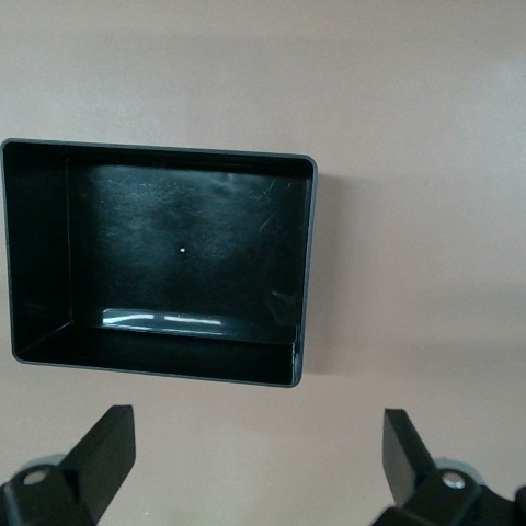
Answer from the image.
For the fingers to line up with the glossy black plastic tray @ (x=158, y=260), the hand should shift 0.150 meters to the left.
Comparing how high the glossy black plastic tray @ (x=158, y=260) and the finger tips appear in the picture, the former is higher.
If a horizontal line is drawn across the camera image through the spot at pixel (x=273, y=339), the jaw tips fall below it.
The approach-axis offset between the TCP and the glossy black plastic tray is 0.367 meters.
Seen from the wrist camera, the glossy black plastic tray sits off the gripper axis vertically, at 0.023 meters up.
